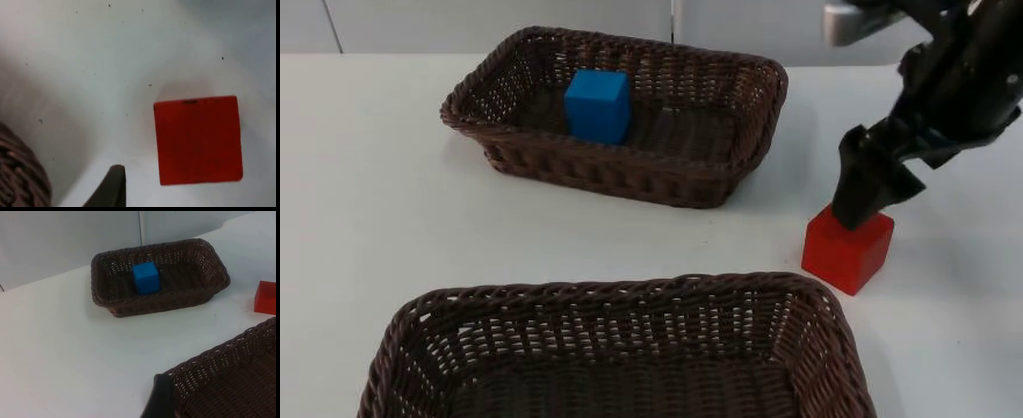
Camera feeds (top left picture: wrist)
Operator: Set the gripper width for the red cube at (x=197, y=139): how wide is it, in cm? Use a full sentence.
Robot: The real width of the red cube at (x=197, y=139) is roughly 5.0 cm.
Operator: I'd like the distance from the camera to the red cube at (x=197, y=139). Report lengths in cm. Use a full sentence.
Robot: The camera is separated from the red cube at (x=197, y=139) by 15.8 cm.
